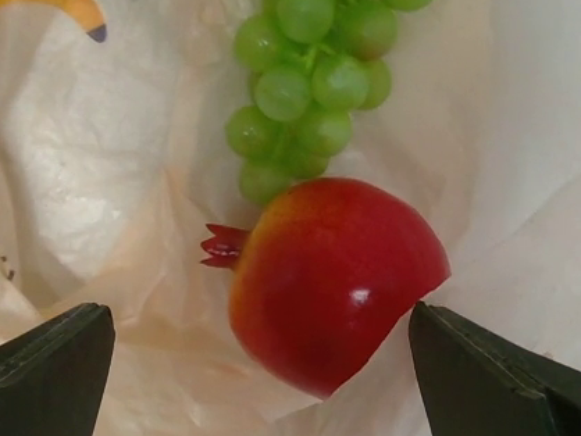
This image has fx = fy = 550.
Depth-wise, the red fruit at [334, 282] exceeds pixel [471, 403] by two inches.
Looking at the plastic bag at [99, 158] and pixel [277, 4], the camera sits closer to pixel [277, 4].
